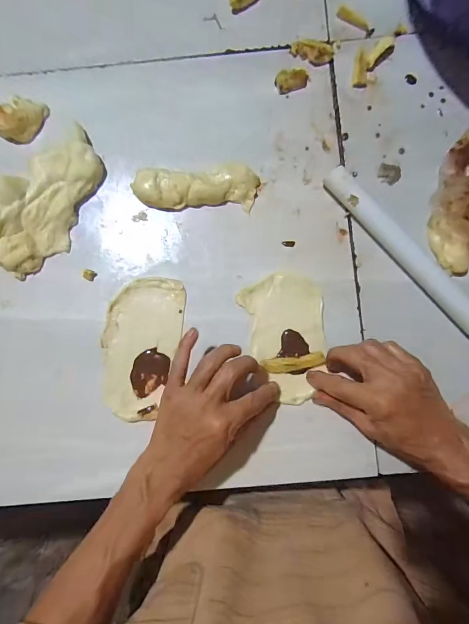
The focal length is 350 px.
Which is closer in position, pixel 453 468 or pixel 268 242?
pixel 453 468

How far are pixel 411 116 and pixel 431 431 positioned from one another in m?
0.346

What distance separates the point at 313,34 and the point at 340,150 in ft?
0.485

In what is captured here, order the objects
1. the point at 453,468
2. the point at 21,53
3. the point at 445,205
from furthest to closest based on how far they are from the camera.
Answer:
the point at 21,53 → the point at 445,205 → the point at 453,468

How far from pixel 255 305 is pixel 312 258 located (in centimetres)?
8.4

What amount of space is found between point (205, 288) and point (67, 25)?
0.489 m

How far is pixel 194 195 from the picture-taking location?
0.388 metres

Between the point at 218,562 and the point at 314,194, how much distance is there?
387 millimetres

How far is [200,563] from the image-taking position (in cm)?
31.6

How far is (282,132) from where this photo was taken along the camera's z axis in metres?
0.406

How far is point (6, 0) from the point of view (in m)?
0.456

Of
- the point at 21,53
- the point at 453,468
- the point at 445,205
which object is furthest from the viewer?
the point at 21,53

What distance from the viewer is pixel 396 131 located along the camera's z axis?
39.8 cm

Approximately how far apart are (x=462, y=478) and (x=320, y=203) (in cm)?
30.3

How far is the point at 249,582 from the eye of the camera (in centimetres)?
28.6

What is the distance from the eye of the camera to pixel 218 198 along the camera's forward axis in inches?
15.48

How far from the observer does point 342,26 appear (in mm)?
413

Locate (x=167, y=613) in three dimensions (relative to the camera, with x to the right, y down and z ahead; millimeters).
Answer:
(-53, 240, 274)

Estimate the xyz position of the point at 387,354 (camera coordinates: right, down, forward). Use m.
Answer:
(0.148, 0.041, 0.334)

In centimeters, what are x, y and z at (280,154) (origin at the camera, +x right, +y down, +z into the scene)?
(5.3, -18.3, 40.1)

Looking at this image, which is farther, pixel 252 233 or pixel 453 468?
pixel 252 233

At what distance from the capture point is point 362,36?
41.1cm

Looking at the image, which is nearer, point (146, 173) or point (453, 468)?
point (453, 468)
